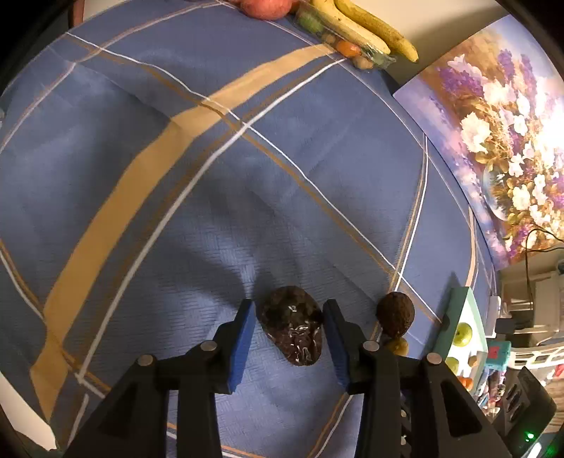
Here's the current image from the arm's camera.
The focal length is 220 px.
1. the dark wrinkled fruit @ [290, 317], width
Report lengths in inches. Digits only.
1.3
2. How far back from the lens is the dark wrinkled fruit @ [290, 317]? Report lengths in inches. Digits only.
4.5
